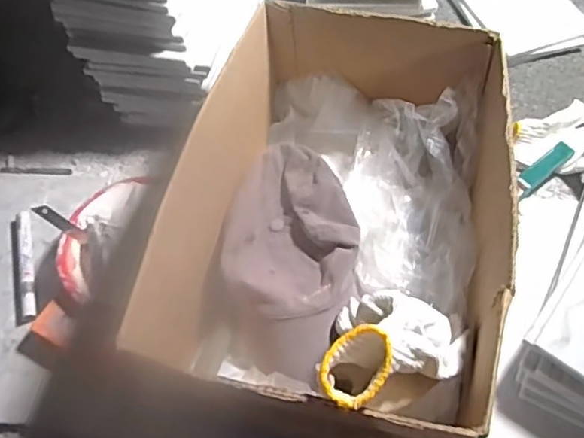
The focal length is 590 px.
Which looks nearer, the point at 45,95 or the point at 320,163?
the point at 320,163

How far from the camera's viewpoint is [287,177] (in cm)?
72.2

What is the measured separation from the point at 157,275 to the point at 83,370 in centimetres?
20.3

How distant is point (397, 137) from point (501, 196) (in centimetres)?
19.9

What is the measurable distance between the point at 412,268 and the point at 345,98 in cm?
23.3

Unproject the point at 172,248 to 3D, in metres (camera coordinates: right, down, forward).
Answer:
(-0.103, 0.024, 0.541)

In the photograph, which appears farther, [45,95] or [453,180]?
[45,95]

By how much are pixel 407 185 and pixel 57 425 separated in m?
0.454

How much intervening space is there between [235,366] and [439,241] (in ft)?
0.832

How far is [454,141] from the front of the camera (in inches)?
25.62

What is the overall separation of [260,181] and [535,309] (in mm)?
331

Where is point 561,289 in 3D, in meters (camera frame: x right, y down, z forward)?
(0.289, 0.074, 0.623)

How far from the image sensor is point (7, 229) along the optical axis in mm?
764

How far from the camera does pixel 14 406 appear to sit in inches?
25.96

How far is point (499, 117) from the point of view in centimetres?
56.5

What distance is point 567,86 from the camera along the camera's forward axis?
836mm

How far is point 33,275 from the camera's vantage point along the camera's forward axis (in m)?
0.726

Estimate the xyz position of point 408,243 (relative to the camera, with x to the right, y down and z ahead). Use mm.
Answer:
(128, 25, 642)

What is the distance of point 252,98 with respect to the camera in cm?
67.2

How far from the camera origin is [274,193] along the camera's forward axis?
0.711m
